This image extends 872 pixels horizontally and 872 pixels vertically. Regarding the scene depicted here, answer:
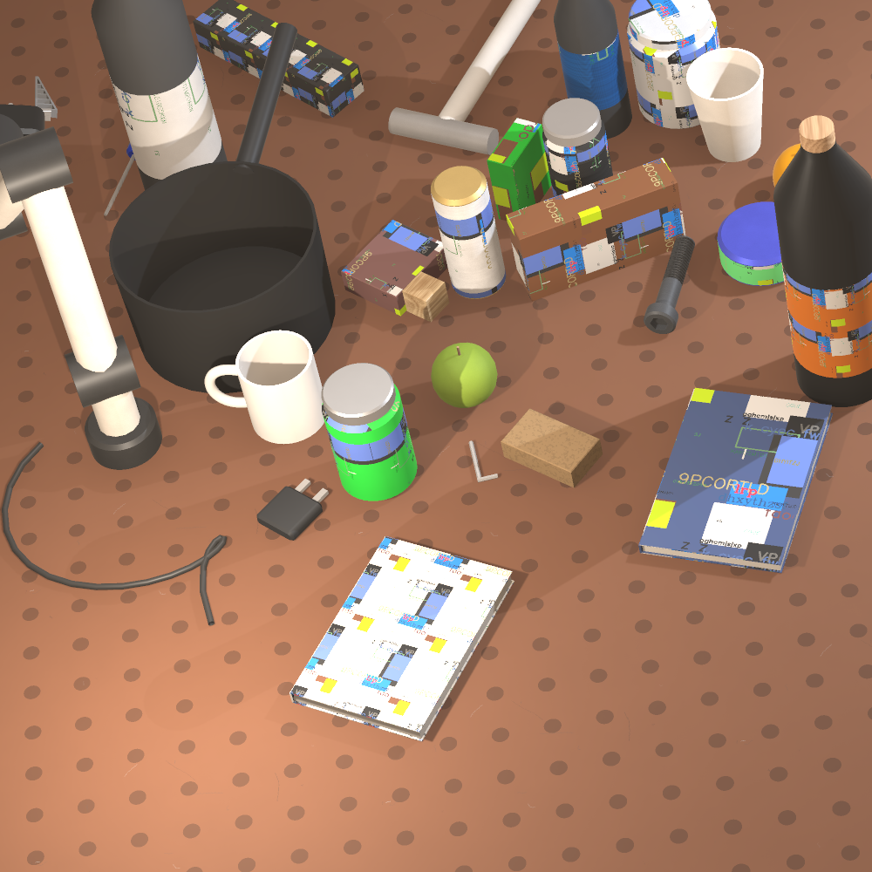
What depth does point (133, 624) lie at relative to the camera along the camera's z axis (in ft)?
10.81

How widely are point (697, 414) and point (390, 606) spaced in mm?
341

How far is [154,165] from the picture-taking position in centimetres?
360.7

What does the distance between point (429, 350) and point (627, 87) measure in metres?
0.36

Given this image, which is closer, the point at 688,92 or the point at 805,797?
the point at 805,797

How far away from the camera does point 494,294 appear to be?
11.475 feet

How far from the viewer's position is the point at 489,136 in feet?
11.84

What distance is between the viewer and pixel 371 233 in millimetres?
3580

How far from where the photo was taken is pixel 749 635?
3.17 meters

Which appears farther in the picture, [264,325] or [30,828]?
[264,325]

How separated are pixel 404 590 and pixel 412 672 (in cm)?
9.4

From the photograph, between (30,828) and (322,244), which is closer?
(30,828)

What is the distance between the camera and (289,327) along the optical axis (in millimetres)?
3433

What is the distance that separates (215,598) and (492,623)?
10.19 inches

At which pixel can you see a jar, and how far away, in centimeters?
(368,432), 326.9 centimeters

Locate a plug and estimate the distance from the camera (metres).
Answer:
(291, 511), 3.337 metres

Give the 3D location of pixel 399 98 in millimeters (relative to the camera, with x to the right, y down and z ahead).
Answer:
(-37, -342, 3703)

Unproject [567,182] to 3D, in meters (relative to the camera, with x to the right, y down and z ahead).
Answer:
(0.125, -0.242, 3.490)

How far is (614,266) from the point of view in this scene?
3486 mm
